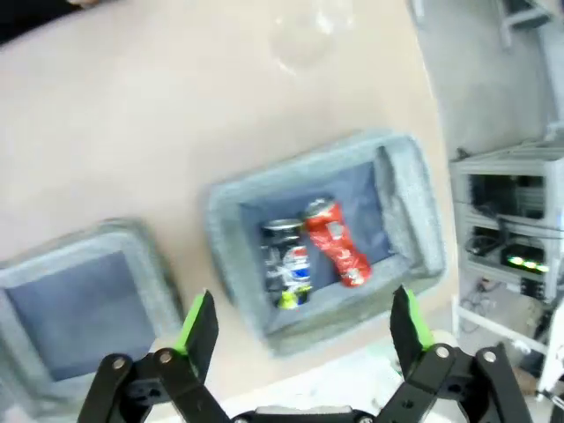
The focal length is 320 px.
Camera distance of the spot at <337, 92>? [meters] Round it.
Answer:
It's roughly 0.43 m from the lens.
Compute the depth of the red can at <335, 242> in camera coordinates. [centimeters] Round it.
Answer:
Roughly 41 cm from the viewpoint.
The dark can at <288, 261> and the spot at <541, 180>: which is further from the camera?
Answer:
The spot at <541, 180>, by depth.
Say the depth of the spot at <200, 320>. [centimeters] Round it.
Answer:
Around 12 cm.
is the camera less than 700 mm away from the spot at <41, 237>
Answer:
yes
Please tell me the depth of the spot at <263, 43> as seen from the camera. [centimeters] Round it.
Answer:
About 39 cm from the camera.
